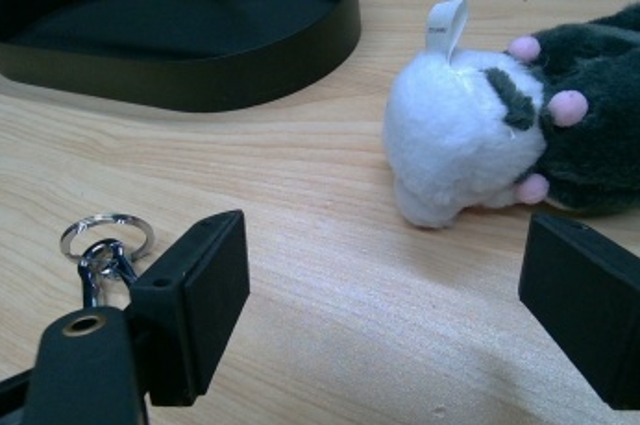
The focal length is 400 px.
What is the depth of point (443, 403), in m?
0.111
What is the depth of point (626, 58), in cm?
11.5
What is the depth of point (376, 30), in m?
0.252
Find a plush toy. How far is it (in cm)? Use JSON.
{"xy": [570, 121], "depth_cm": 11.4}
